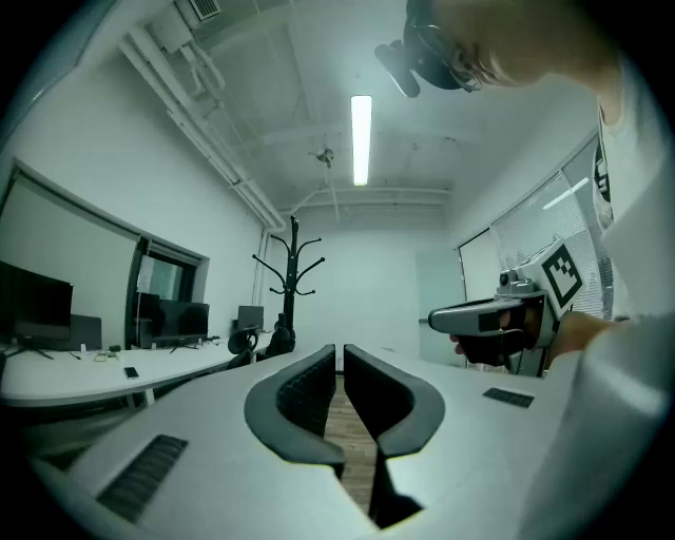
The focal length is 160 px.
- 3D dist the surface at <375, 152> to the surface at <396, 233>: 1.61 m.
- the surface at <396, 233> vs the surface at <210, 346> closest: The surface at <210, 346>.
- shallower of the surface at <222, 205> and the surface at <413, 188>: The surface at <222, 205>.
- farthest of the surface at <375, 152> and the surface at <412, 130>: The surface at <375, 152>.
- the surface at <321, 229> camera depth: 3.34 m.
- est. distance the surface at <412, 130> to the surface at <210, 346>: 3.87 m.
